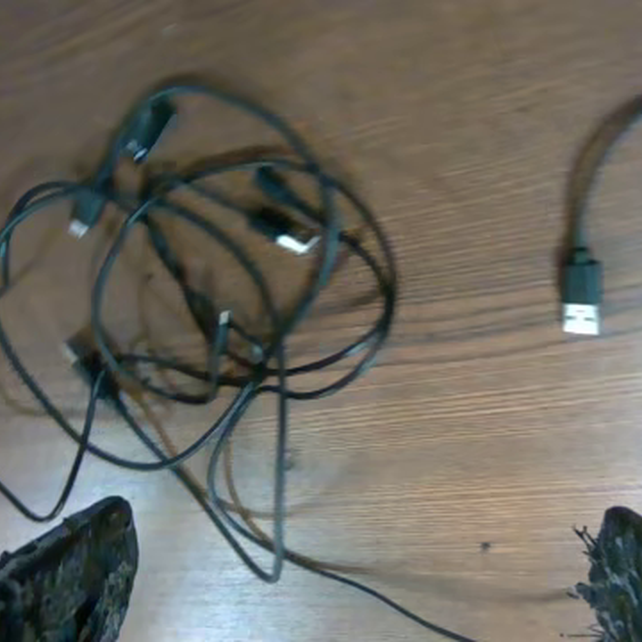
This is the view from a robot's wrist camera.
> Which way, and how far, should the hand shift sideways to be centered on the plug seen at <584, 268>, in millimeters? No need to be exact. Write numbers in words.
right eighty-three millimetres
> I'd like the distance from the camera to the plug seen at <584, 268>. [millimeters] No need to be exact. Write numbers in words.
two hundred twenty-seven millimetres
